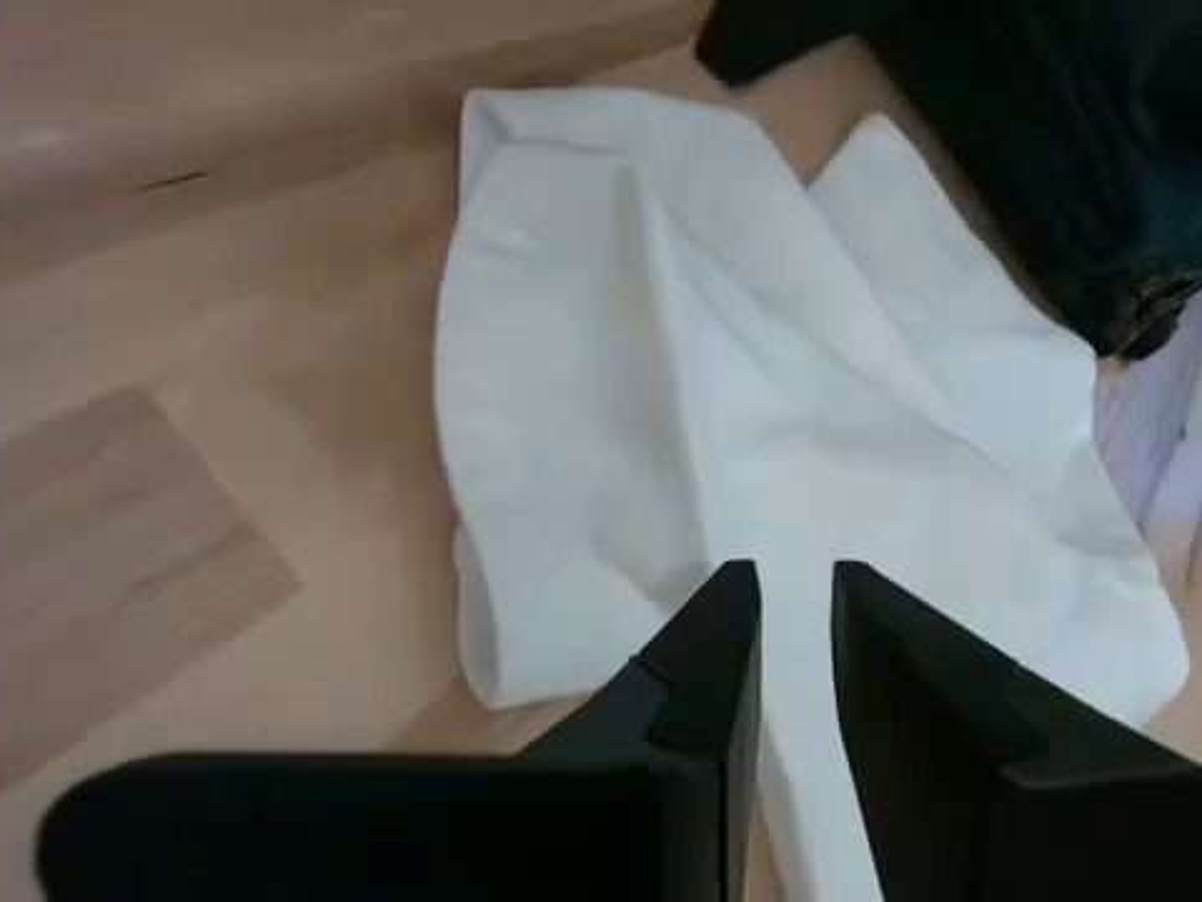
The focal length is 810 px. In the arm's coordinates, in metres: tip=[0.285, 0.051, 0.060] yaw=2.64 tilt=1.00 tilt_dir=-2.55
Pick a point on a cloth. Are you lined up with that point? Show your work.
Cloth: at (739, 399)
Spot straight below the gripper: (556, 690)
Offset right in the picture ~ 0.031 m
Offset up in the picture ~ 0.066 m
Picture right, in the arm's axes = (cos(yaw), sin(yaw)) = (cos(2.64), sin(2.64)) = (-0.877, 0.481)
Picture up, in the arm's axes = (-sin(yaw), cos(yaw)) = (-0.481, -0.877)
Move = offset right * picture right + offset up * picture up = 0.031 * (-0.877, 0.481) + 0.066 * (-0.481, -0.877) = (-0.059, -0.043) m
Goal = tip + move = (0.285, 0.051) + (-0.059, -0.043) = (0.226, 0.008) m
Distance to move = sqrt((-0.059)**2 + (-0.043)**2) = 0.073 m
Lined up (within 0.02 m)? 0.073 >= 0.02, so no
